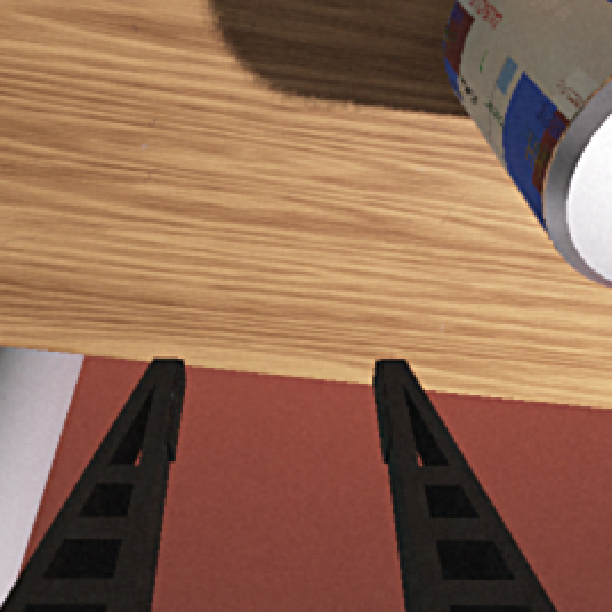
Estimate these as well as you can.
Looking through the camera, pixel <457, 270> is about 31.0 cm away.
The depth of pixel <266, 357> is 33.9 cm.
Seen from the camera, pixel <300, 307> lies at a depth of 31.9 cm.
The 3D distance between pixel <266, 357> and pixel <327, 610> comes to 161.8 cm.
